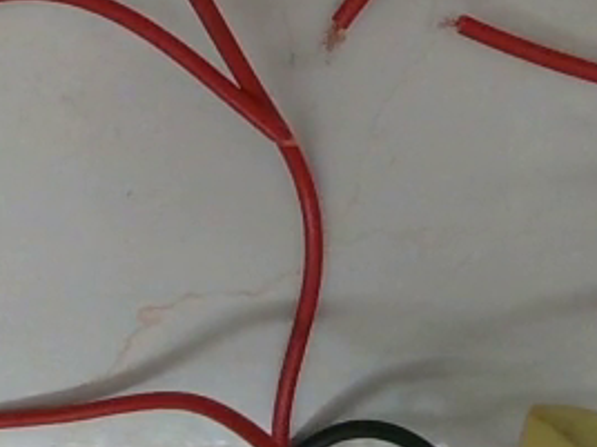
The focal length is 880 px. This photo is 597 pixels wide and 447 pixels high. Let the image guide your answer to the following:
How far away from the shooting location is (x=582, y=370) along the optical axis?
6.52 inches

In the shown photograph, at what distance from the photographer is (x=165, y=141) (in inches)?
6.09

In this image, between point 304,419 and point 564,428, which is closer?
point 564,428

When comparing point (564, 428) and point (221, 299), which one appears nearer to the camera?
point (564, 428)

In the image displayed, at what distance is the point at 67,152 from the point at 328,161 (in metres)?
0.047

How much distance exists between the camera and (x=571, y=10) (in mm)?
146

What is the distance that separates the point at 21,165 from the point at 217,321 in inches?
1.83

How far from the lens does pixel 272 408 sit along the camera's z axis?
0.555ft

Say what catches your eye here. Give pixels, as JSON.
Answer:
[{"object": "black cable", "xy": [368, 430]}]

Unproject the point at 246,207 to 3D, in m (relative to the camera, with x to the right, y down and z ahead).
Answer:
(-0.010, -0.003, 0.158)

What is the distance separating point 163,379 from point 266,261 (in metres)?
0.031

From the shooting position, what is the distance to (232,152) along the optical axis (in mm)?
155

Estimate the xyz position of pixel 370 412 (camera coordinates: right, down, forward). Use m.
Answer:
(0.013, 0.035, 0.170)

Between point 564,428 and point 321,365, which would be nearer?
point 564,428

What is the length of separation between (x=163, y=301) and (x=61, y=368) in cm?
2.5

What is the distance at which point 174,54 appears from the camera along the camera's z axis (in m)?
0.144

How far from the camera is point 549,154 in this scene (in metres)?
0.154

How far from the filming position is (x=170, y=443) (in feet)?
0.568
